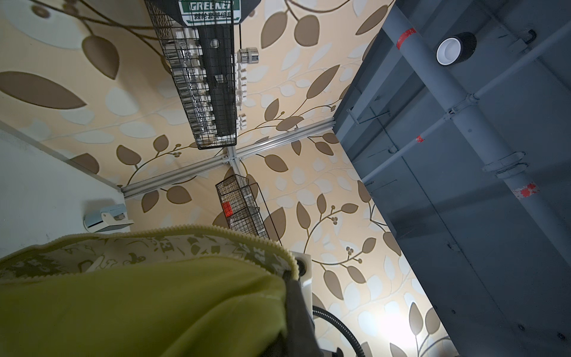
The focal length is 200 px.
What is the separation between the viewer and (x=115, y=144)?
559mm

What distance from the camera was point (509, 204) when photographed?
210.1cm

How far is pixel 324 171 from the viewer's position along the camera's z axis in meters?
0.936

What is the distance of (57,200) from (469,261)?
3.753 metres

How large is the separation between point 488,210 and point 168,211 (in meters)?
3.171

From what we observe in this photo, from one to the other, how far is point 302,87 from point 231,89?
418 mm

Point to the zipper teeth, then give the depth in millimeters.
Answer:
(215, 229), 145 millimeters

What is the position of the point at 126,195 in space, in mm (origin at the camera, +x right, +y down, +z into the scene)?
(-601, 60, 747)

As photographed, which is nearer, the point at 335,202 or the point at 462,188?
the point at 335,202

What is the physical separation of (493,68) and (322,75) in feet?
7.092

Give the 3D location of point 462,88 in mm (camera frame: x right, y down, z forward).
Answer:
(1333, -632, 1489)

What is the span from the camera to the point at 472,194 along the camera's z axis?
93.43 inches

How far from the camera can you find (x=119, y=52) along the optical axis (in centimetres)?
38.2

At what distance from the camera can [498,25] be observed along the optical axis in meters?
1.713

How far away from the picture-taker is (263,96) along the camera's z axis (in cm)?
66.0

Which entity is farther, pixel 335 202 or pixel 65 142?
pixel 335 202

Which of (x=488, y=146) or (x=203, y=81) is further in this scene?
(x=488, y=146)

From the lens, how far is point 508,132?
182.2cm
